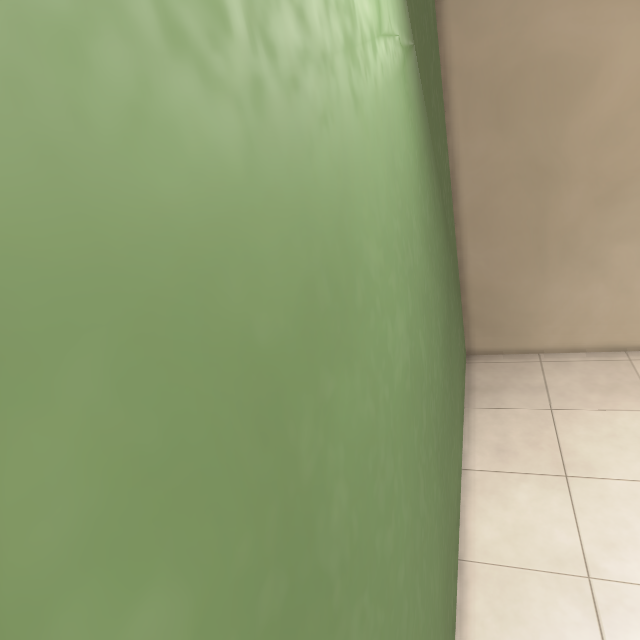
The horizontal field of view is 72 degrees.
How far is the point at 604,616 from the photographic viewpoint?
2.988ft

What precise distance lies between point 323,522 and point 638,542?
1125mm

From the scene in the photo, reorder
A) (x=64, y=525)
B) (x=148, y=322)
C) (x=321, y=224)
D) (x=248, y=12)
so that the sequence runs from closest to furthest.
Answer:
(x=64, y=525) → (x=148, y=322) → (x=248, y=12) → (x=321, y=224)

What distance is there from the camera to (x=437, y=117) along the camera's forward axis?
48.19 inches

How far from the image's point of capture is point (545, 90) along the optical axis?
1380 millimetres

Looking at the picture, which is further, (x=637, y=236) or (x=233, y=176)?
(x=637, y=236)

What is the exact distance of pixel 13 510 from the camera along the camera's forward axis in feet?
0.342

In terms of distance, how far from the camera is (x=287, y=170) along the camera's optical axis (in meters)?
0.262

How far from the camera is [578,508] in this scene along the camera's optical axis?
1.140m

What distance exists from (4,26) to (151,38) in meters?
0.060

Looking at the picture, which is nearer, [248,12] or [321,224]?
[248,12]

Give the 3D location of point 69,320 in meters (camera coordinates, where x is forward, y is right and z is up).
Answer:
(0.121, -0.069, 0.000)

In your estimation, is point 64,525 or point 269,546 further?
point 269,546

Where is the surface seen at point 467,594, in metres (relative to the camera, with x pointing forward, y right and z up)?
(1.008, 0.339, -0.631)

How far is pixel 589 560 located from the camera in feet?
3.338

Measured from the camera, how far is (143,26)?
154 millimetres

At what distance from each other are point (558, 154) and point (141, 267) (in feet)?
5.382

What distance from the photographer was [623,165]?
4.621 ft

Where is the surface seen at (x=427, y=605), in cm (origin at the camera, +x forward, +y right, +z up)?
(63.4, 15.5, -41.3)

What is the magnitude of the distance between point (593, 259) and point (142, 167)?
1760mm

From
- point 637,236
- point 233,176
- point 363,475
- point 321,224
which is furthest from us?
point 637,236

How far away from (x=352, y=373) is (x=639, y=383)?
5.178ft

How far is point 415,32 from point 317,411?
2.887 feet
